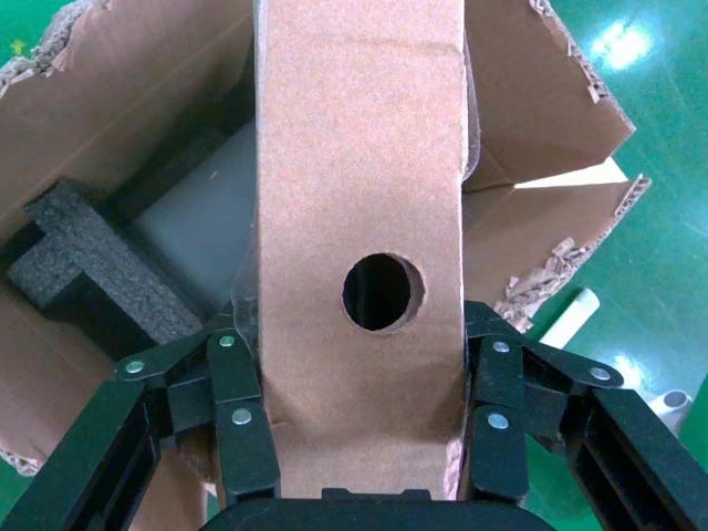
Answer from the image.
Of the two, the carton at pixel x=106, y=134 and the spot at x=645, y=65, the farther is the spot at x=645, y=65.
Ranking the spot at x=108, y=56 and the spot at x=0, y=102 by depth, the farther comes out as the spot at x=108, y=56.
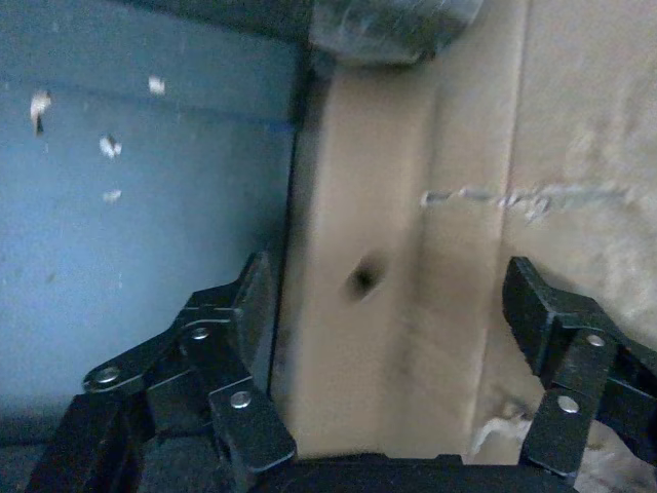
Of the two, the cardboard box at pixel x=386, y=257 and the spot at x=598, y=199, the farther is the cardboard box at pixel x=386, y=257.
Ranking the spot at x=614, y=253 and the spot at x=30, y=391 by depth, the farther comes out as the spot at x=30, y=391.
